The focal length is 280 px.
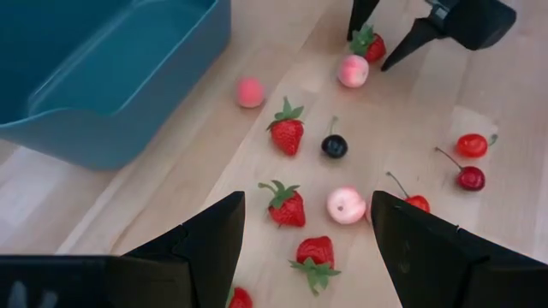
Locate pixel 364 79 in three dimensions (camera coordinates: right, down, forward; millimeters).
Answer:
(98, -86, 310)

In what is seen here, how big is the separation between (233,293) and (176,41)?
0.30 metres

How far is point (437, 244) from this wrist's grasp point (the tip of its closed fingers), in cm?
5.2

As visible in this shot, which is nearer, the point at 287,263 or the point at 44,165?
the point at 287,263

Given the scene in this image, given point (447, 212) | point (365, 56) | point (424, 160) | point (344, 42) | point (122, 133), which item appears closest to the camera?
point (122, 133)

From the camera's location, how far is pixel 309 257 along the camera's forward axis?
218mm

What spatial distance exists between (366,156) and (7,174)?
36.4 cm

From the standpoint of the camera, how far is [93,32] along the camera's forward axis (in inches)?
13.51

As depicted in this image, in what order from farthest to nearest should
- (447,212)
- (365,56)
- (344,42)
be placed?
(344,42) > (365,56) > (447,212)

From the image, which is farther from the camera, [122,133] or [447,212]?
[447,212]

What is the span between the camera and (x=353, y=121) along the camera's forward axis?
0.984 ft

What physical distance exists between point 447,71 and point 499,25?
0.11m

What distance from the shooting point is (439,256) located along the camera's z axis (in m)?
0.07

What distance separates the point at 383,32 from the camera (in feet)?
1.16

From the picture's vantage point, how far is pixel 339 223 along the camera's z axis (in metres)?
0.26

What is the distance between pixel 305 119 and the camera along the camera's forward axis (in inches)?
11.86

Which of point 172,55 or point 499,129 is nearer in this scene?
point 172,55

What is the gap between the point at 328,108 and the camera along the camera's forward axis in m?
0.31

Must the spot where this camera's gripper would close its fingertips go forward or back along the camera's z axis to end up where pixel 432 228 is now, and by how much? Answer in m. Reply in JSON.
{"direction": "back", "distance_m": 0.038}

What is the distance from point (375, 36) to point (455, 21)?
9.1cm

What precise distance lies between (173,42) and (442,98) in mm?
328

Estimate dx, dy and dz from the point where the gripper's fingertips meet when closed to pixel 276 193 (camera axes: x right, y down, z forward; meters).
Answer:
(-0.010, 0.014, 0.139)

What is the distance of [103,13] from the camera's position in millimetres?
345

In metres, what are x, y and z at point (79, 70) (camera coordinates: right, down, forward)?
(-0.235, -0.103, 0.327)

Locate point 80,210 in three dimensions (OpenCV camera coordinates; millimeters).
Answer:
(-186, 51, 261)

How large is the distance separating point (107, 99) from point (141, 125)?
9.2 cm

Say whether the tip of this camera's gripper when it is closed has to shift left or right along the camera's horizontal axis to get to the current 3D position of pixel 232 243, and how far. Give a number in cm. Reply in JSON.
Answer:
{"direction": "left", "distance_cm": 2.5}
